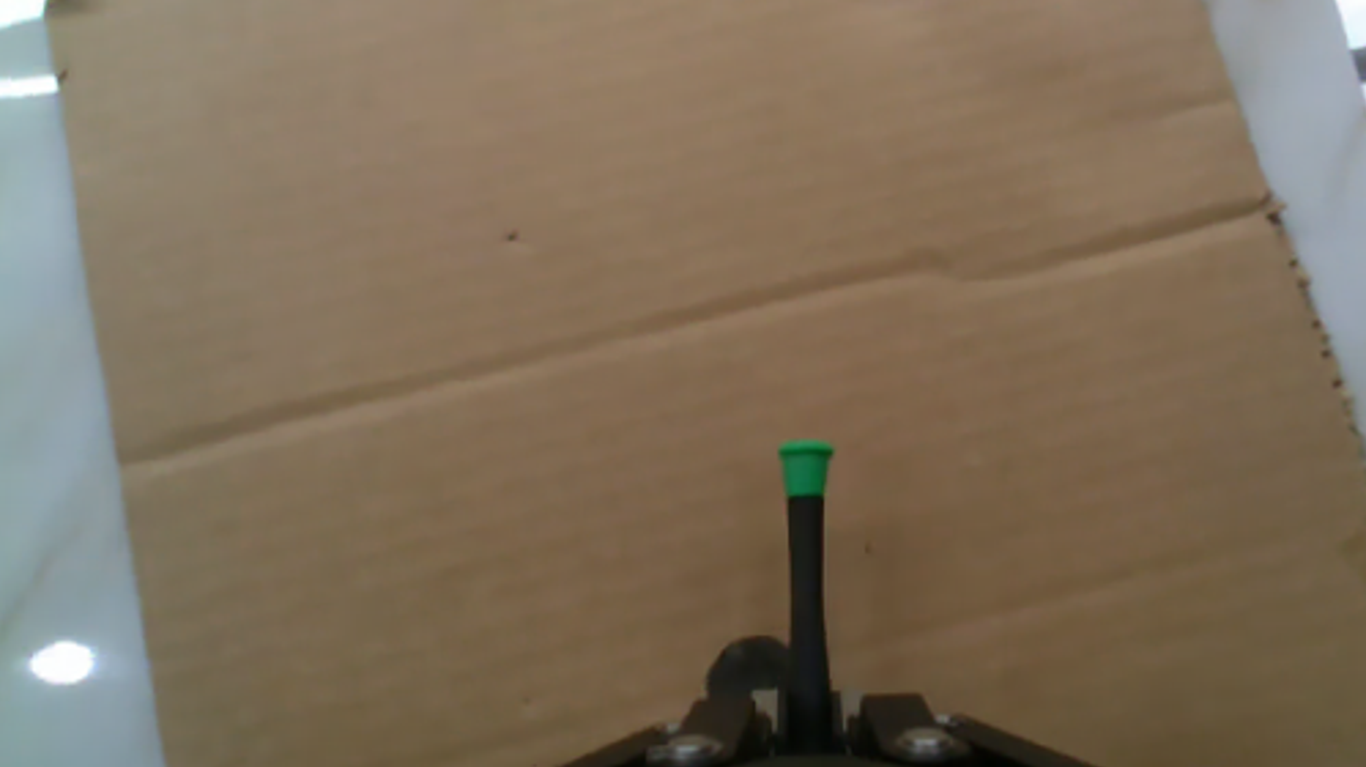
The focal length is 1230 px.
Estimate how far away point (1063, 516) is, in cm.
28.7
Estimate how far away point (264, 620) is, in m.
0.279
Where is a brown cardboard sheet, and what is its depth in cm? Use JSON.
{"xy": [611, 187], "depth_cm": 29.7}
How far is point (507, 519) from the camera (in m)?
0.284
